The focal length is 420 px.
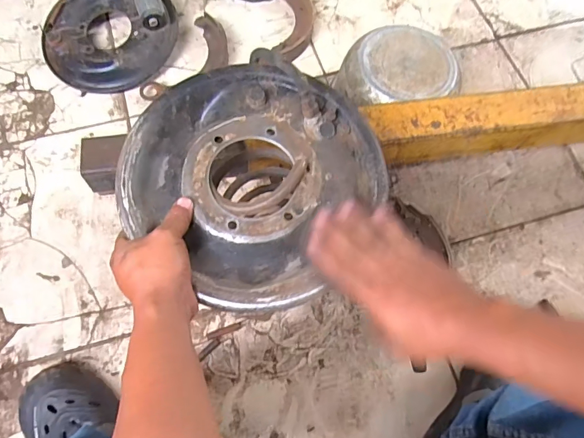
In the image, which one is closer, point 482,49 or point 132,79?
point 132,79

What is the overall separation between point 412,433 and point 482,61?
739 mm

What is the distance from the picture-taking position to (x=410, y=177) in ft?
2.644

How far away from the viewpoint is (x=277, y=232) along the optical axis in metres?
0.422

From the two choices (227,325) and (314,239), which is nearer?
(314,239)

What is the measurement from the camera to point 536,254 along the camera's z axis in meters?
0.778

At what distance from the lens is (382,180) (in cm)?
44.1

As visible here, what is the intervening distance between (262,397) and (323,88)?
1.474ft

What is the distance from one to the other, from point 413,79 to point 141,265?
0.569m

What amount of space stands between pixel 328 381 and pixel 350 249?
342 mm

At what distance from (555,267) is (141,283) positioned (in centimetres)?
71.8

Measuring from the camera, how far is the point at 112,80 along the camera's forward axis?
0.782 m

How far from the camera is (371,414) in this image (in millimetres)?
647

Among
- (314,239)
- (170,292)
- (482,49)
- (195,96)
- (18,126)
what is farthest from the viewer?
(482,49)

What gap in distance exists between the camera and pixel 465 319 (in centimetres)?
33.8

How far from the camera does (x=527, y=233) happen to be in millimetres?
793

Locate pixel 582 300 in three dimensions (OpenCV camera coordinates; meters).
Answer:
(0.483, 0.135, 0.749)

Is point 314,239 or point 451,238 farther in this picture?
point 451,238

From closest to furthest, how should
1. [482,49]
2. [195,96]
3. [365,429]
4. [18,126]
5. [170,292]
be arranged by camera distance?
[170,292], [195,96], [365,429], [18,126], [482,49]

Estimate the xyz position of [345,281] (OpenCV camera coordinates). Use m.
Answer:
(0.047, 0.057, 0.388)

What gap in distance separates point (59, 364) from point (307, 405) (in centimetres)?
37.2

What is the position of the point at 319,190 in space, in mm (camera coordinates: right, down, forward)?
(27, -29, 440)

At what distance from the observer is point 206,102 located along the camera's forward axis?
468mm
